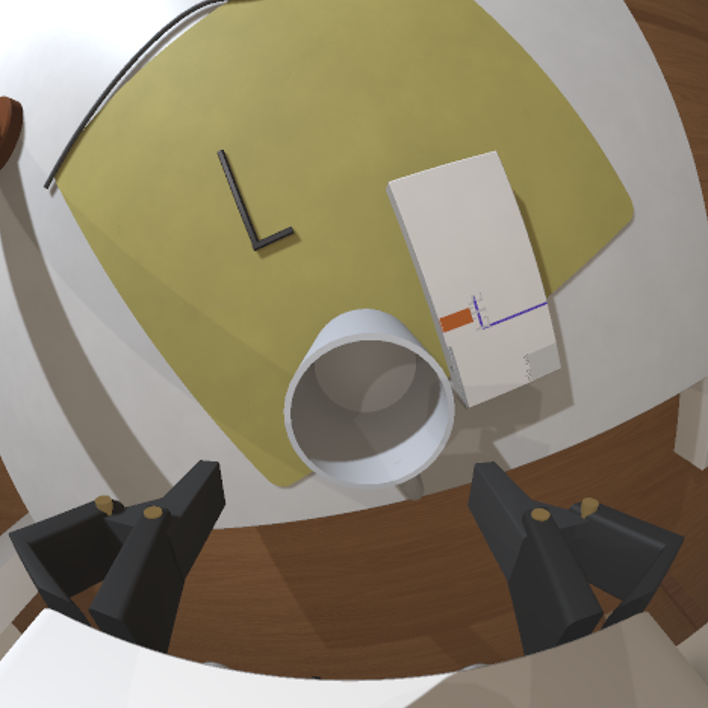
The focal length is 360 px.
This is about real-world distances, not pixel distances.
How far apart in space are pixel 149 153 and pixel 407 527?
1306mm

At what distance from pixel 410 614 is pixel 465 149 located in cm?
175.1

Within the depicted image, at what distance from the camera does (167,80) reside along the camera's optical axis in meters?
0.200

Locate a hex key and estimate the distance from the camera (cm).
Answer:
[244, 212], 22.2 cm

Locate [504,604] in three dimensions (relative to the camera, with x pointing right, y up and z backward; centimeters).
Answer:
(72.1, -121.3, -132.4)

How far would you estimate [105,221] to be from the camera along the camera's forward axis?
227 millimetres

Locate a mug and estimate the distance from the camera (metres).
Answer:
[369,404], 0.253 metres

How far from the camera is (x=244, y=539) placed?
1221 millimetres

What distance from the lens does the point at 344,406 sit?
0.254 m

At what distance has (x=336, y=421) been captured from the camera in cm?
22.6

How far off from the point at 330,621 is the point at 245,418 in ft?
5.272

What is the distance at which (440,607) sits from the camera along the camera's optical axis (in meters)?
1.314

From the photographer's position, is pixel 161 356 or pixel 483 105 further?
pixel 161 356

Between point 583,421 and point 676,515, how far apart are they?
202.8 cm

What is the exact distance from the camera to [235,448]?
0.270 meters

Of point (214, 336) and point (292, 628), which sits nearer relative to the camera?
point (214, 336)

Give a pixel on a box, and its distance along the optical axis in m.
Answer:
(477, 276), 0.213 m

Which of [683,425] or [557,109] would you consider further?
[683,425]

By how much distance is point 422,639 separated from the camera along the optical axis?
1380mm

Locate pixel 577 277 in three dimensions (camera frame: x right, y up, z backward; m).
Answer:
(0.174, 0.057, -0.237)
